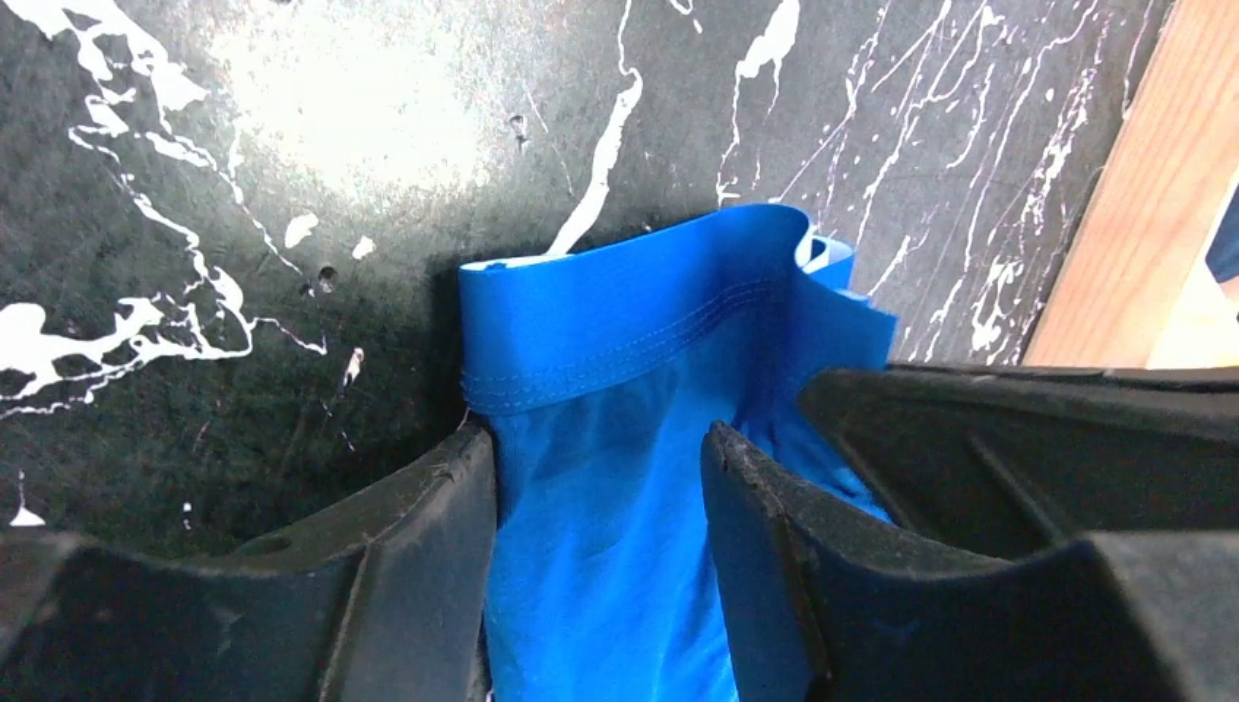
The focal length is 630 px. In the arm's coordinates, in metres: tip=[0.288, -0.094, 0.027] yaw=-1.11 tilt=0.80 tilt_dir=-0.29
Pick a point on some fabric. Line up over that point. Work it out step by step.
Fabric: at (656, 335)
Where the gripper would land: (588, 426)
Gap right in the image ≈ 0.018 m
Gap up in the image ≈ 0.020 m
Image right, in the arm's axes = (cos(yaw), sin(yaw)) = (cos(-1.11), sin(-1.11)) = (0.445, -0.896)
Image up, in the arm's axes = (-sin(yaw), cos(yaw)) = (0.896, 0.445)
Move = gap right × image right + gap up × image up = 0.018 × (0.445, -0.896) + 0.020 × (0.896, 0.445) = (0.026, -0.007) m
Goal = tip + move = (0.288, -0.094) + (0.026, -0.007) = (0.314, -0.101) m
Distance to move = √(0.026² + (-0.007)²) = 0.027 m
Lined up before moving (within 0.02 m)? 0.027 ≥ 0.02, so no
